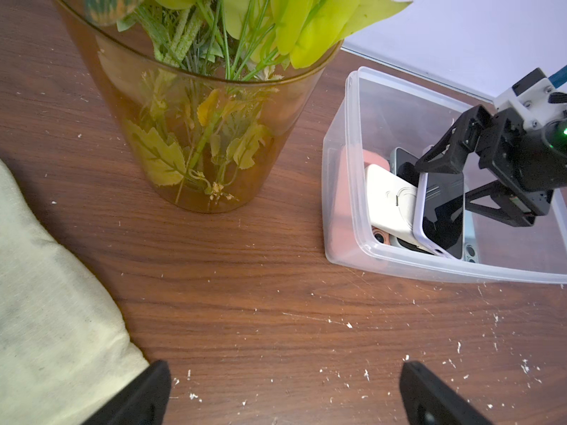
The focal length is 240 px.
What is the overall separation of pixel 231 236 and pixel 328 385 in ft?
0.575

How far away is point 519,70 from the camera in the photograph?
49.7cm

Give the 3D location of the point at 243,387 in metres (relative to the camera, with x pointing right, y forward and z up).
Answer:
(-0.037, 0.211, -0.151)

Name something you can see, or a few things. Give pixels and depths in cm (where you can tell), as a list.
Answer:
- glove (14,294): 17.9 cm
- vase (200,129): 14.0 cm
- matt pink case (376,159): 33.4 cm
- storage box (457,273)
- smooth cream case (391,203): 29.5 cm
- phone (444,217): 31.3 cm

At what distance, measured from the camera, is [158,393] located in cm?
7.7

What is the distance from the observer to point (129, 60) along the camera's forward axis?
107 millimetres

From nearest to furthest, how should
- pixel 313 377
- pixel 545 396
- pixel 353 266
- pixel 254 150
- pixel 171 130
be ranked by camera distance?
pixel 171 130 → pixel 254 150 → pixel 313 377 → pixel 353 266 → pixel 545 396

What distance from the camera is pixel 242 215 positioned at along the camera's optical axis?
0.887 feet

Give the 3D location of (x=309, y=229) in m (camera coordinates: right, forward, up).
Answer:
(0.032, 0.292, -0.021)

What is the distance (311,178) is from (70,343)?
0.282 meters

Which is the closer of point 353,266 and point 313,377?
point 313,377

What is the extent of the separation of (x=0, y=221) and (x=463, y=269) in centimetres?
40.1

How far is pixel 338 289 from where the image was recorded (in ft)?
0.904

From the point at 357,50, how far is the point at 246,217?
0.381 metres

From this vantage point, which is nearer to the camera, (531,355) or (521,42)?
(531,355)

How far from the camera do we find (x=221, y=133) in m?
0.144

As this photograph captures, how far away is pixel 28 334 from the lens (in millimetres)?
173

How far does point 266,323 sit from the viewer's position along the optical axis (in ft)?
0.777
